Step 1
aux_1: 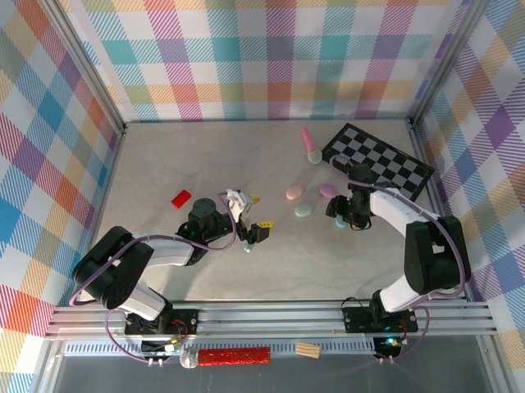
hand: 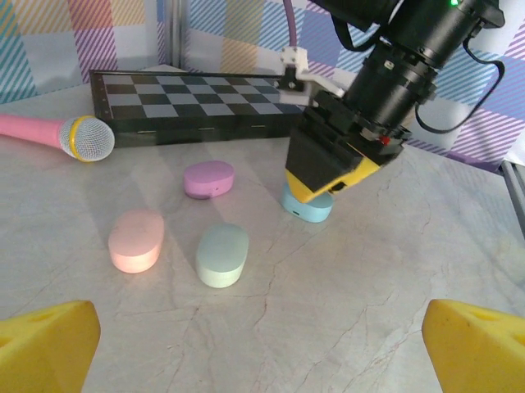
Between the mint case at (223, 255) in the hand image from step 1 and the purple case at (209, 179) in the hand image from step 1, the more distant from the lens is the purple case.
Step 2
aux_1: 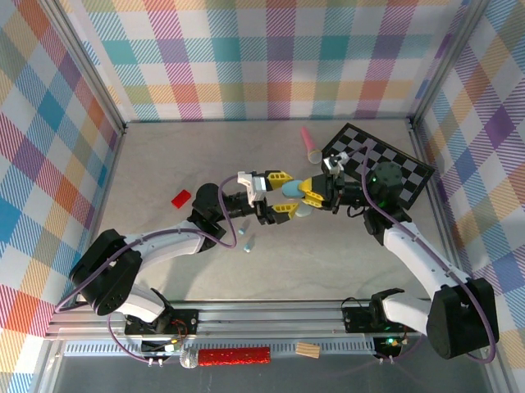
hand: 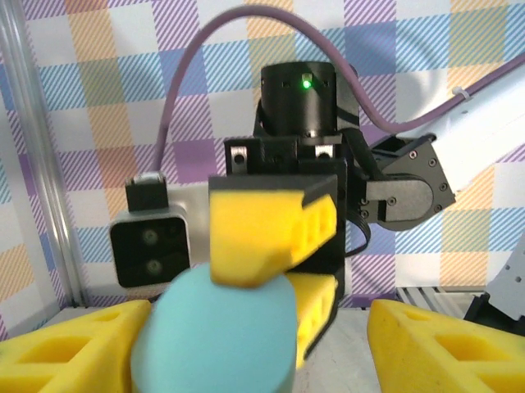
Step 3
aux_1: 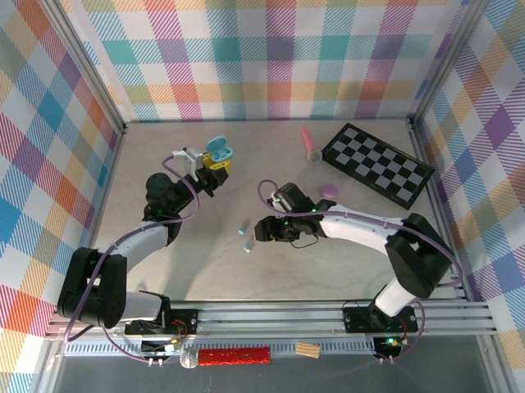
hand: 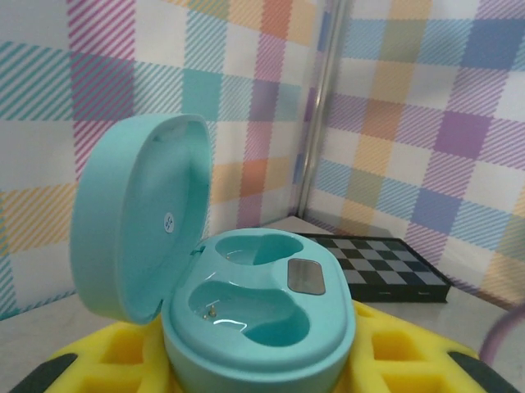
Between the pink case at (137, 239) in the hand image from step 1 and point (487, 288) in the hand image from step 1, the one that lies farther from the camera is point (487, 288) in the hand image from step 1.
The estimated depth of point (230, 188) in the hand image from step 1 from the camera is 15.0 inches.
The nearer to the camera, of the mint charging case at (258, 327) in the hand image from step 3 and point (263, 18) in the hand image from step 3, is the mint charging case at (258, 327) in the hand image from step 3.
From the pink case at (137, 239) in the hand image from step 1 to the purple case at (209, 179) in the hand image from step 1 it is 4.4 inches.
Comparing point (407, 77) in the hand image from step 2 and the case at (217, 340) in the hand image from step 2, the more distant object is point (407, 77) in the hand image from step 2.
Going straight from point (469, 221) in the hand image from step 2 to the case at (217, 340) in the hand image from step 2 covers 27.0 inches.
